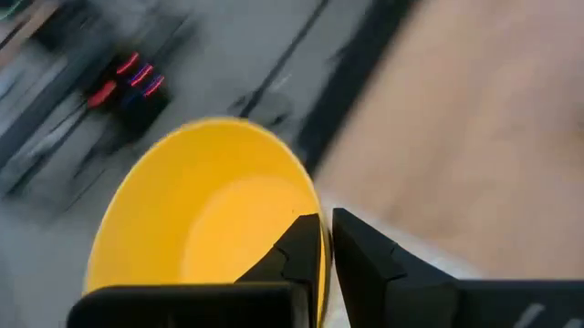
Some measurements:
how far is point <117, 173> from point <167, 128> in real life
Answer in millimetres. Just about 506 mm.
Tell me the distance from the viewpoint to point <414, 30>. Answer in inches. I'd estimate 19.3 in.
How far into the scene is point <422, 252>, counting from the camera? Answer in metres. Estimated at 0.331 m.
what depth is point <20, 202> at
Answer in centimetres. Estimated at 247.6 cm.
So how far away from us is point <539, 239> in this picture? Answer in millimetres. Roughly 293 mm.
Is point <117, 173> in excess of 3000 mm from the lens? No
